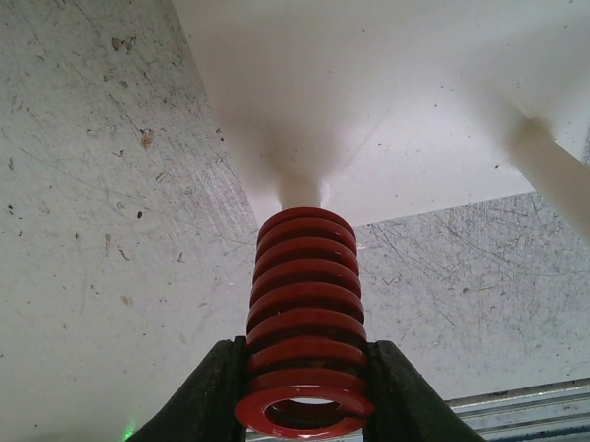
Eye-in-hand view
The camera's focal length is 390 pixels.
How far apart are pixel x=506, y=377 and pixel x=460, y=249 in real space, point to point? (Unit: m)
Approximately 0.124 m.
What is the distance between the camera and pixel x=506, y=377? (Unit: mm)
242 mm, roughly.
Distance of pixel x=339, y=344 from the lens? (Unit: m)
Looks like 0.082 m.
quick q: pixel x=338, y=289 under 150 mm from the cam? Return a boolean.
True
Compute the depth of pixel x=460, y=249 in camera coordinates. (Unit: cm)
It's roughly 17.7 cm from the lens.
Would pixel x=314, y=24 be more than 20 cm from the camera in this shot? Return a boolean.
False
